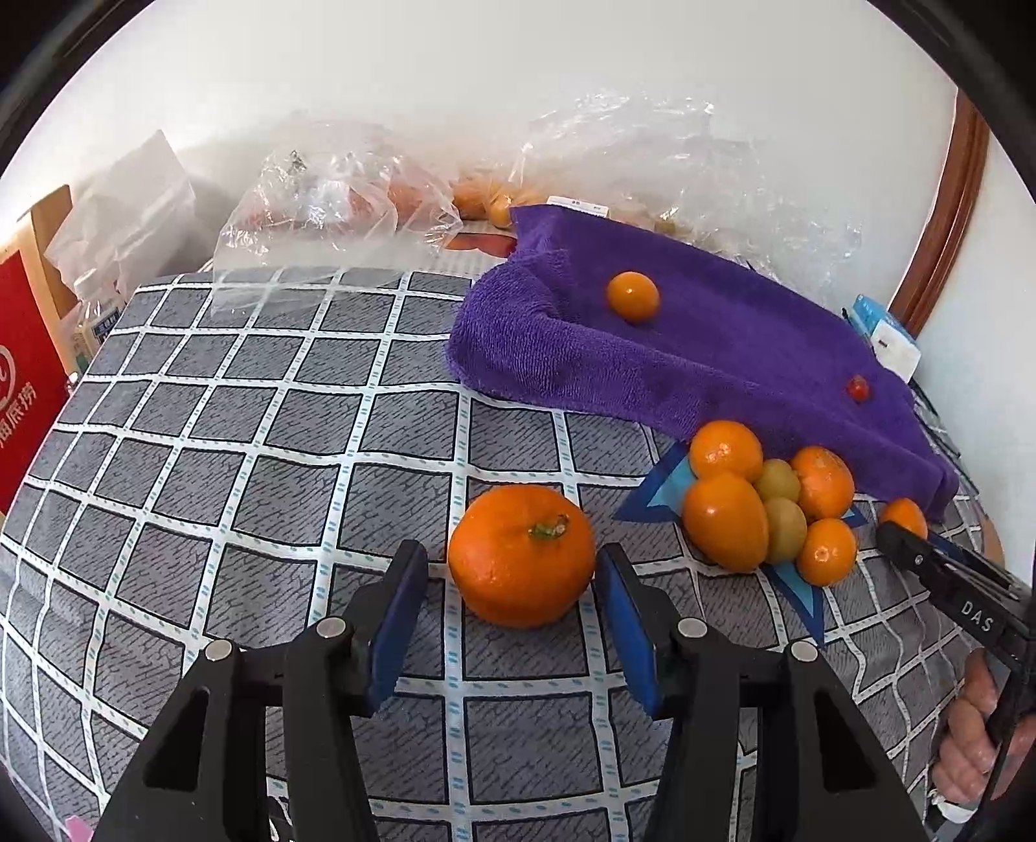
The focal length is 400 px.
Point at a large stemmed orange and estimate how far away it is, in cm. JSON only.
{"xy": [521, 555], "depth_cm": 9.2}
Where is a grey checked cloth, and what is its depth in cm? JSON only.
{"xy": [258, 453], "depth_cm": 13.5}
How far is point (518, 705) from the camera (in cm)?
9.6
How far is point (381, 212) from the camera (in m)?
0.233
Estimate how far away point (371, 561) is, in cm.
11.7
